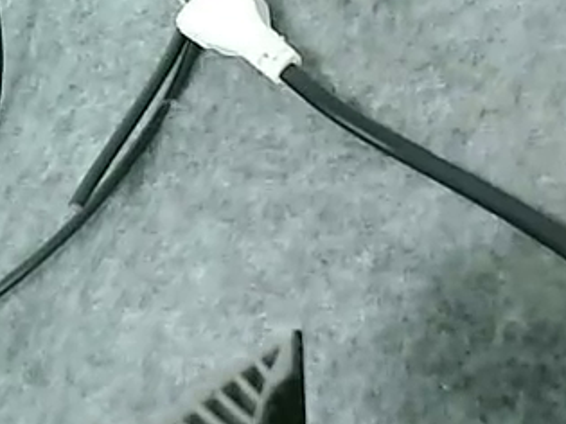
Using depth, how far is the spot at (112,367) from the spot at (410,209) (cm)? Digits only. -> 7.5
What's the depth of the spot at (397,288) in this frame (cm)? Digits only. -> 16.1
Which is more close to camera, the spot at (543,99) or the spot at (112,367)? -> spot at (543,99)
